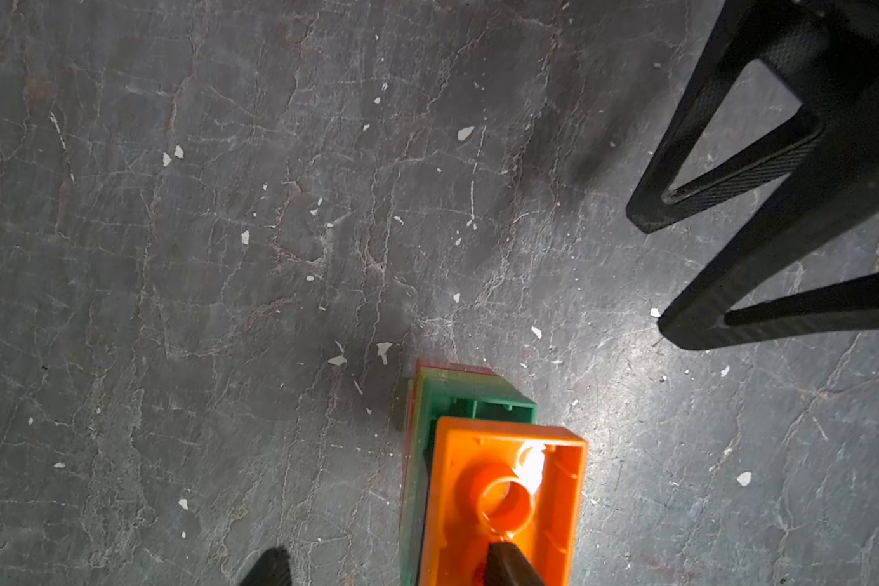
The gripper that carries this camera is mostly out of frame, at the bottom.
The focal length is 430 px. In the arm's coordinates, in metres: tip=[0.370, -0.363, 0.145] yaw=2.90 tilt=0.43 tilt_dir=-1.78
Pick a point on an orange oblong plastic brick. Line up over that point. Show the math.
Orange oblong plastic brick: pixel (505, 468)
Where the gripper would land: (392, 425)
Gap right in the picture ≈ 0.025 m
Gap up in the picture ≈ 0.023 m (as if seen from straight overhead; perspective puts the point's pixel below the landing spot)
Picture right, in the arm's axes = (cos(yaw), sin(yaw)) = (cos(2.90), sin(2.90)) = (-0.971, 0.239)
Picture up, in the arm's axes = (-sin(yaw), cos(yaw)) = (-0.239, -0.971)
Move = gap right × picture right + gap up × picture up = 0.025 × (-0.971, 0.239) + 0.023 × (-0.239, -0.971) = (-0.030, -0.016) m
Goal = tip + move = (0.370, -0.363) + (-0.030, -0.016) = (0.340, -0.379) m
Length of the move = √((-0.030)² + (-0.016)²) = 0.034 m
Lined up to begin with (within 0.02 m)? 0.034 ≥ 0.02, so no
